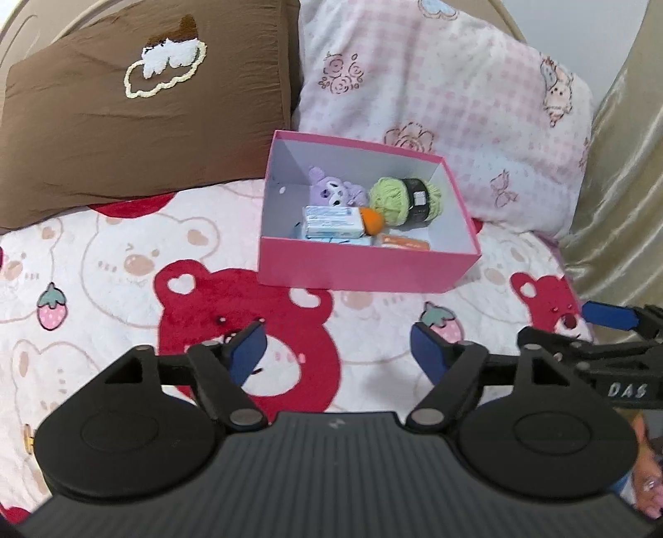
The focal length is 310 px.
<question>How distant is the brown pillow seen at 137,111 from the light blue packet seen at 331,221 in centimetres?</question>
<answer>35.3cm</answer>
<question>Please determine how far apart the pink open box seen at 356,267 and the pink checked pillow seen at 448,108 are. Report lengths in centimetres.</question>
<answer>32.7cm</answer>
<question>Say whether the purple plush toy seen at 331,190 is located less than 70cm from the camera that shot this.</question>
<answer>yes</answer>
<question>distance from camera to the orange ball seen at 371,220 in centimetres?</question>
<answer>46.8cm</answer>
